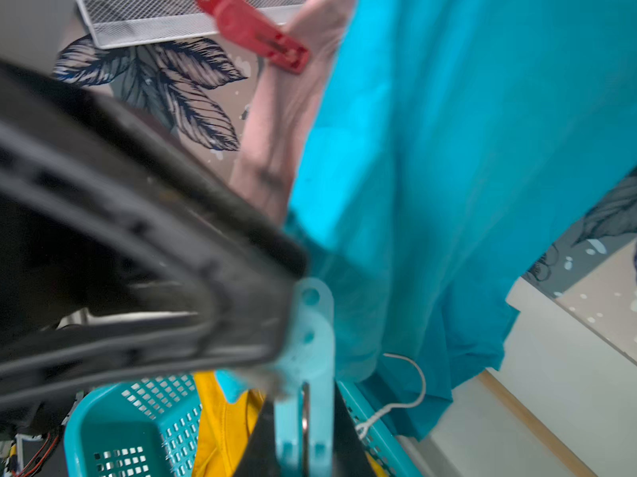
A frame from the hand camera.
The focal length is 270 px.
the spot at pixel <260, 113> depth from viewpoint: 143mm
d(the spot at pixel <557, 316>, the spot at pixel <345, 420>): 634mm
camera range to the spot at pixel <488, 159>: 144mm
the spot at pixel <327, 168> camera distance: 99mm
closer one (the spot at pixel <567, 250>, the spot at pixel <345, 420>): The spot at pixel <345, 420>
